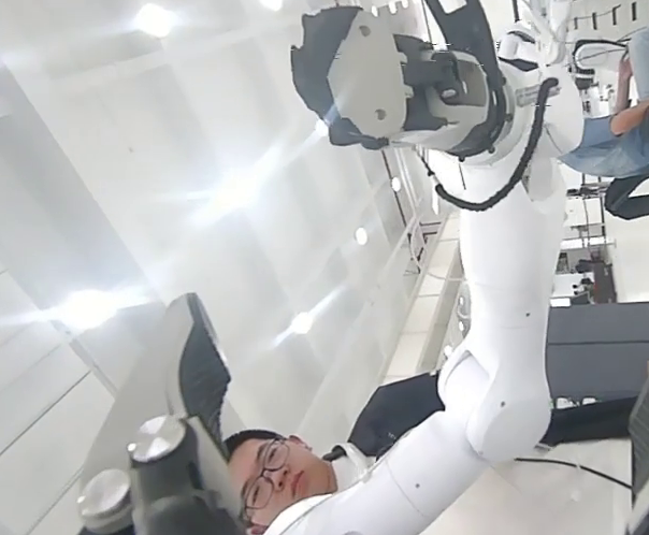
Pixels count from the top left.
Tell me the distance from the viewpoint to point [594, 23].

2.57 m

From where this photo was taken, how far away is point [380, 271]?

6.22 m

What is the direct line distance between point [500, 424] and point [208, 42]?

5.05 m

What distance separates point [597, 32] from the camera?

2.52 m

